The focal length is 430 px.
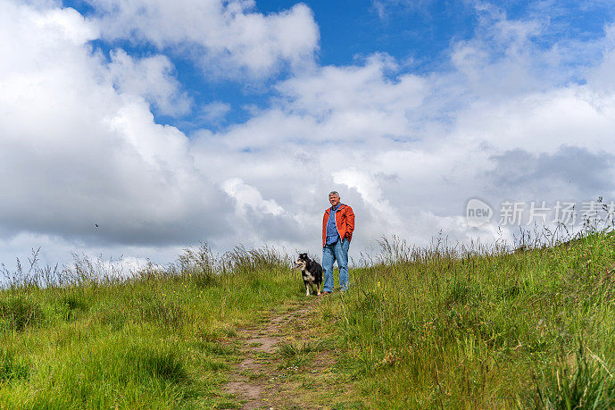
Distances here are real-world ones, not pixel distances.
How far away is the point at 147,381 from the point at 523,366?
13.4ft

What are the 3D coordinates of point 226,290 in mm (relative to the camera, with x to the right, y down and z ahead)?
(-2236, 2378, 11694)

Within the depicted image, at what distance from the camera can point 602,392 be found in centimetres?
288

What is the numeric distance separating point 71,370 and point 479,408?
432 centimetres

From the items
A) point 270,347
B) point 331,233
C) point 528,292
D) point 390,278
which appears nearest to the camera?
point 528,292

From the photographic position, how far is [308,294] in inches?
496

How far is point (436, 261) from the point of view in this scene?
10.1 metres

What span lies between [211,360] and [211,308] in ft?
9.78

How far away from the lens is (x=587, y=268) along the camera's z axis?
269 inches

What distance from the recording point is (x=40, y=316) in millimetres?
8296

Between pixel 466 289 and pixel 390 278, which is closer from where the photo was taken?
pixel 466 289

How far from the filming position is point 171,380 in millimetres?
5175

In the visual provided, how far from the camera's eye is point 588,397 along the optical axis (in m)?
2.82

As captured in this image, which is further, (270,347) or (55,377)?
(270,347)

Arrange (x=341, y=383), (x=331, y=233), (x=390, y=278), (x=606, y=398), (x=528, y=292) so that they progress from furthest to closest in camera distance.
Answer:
1. (x=331, y=233)
2. (x=390, y=278)
3. (x=528, y=292)
4. (x=341, y=383)
5. (x=606, y=398)

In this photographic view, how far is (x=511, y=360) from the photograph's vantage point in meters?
4.41

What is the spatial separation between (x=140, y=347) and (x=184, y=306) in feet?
10.7

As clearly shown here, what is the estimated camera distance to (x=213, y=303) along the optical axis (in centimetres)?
991

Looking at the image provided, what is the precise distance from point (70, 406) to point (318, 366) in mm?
3137

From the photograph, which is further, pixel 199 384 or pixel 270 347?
pixel 270 347

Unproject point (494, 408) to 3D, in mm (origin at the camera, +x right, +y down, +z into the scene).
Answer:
(1478, 1609, 3329)

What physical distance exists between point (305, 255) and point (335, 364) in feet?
22.8

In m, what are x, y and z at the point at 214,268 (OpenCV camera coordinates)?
(-3.15, 2.17, 14.42)
